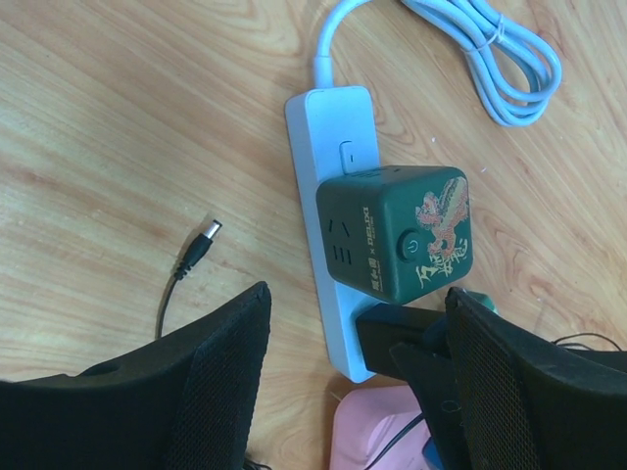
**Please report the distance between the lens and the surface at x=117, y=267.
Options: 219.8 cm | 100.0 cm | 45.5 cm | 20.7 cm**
20.7 cm

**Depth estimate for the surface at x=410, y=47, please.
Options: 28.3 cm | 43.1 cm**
28.3 cm

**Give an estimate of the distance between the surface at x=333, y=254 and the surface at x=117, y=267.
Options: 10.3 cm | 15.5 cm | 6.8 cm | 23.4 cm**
10.3 cm

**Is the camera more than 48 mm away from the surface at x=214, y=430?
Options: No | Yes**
Yes

